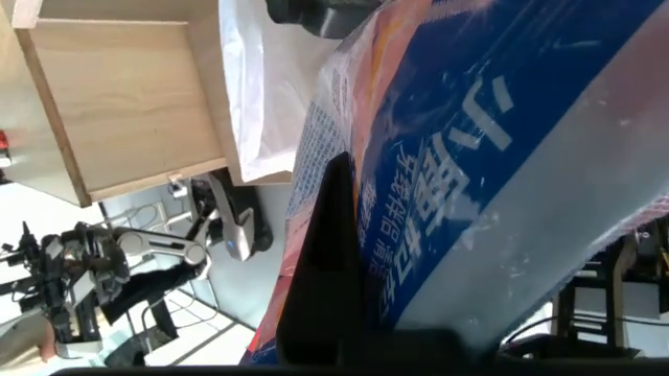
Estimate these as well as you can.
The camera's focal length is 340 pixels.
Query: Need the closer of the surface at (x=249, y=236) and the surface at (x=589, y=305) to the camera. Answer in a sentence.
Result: Between the surface at (x=249, y=236) and the surface at (x=589, y=305), the one that comes first in depth is the surface at (x=589, y=305).
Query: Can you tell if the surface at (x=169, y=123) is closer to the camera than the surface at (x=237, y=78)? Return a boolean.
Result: False
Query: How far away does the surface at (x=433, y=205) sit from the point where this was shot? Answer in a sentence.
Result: Relative to the camera, the surface at (x=433, y=205) sits at a depth of 66 mm.
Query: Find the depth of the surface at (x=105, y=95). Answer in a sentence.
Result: Measured from the camera, the surface at (x=105, y=95) is 570 mm away.
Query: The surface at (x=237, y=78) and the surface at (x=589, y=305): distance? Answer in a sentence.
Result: The segment joining the surface at (x=237, y=78) and the surface at (x=589, y=305) has a length of 830 mm.
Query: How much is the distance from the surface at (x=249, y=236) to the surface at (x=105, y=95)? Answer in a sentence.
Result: The surface at (x=105, y=95) lies at a distance from the surface at (x=249, y=236) of about 1410 mm.
